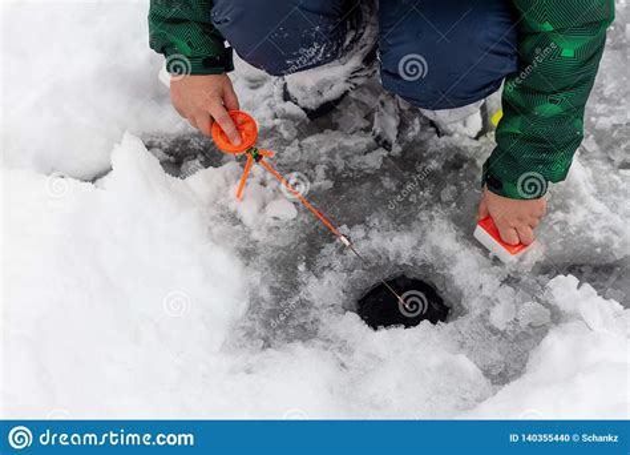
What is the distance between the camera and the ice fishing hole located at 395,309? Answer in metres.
That's 1.502 m.
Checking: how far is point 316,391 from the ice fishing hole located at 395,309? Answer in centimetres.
Close to 19.6 cm.
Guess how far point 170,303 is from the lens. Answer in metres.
Somewhere near 1.450 m.
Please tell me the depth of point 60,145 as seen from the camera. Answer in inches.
Approximately 63.0 in.
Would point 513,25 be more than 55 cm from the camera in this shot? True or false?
True
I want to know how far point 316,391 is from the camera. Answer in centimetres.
Roughly 138.1 cm.
